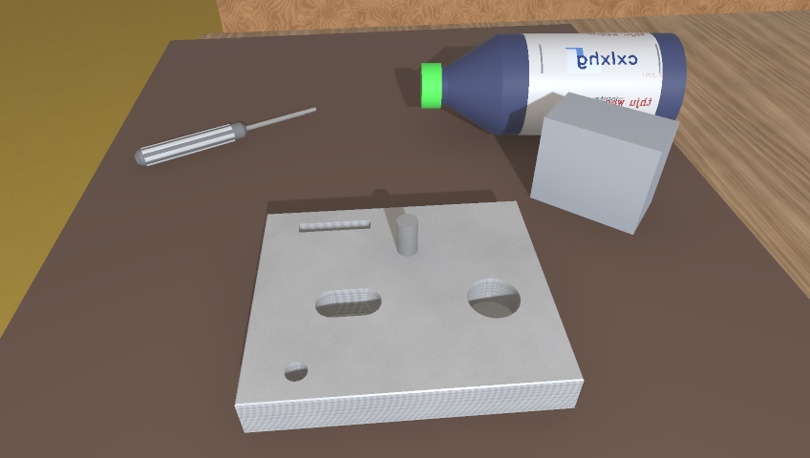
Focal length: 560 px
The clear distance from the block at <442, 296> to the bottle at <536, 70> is 78 millimeters.
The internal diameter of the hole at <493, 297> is 24 millimeters.
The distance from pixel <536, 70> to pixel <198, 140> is 225 millimeters.
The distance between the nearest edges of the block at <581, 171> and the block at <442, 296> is 32 millimeters.
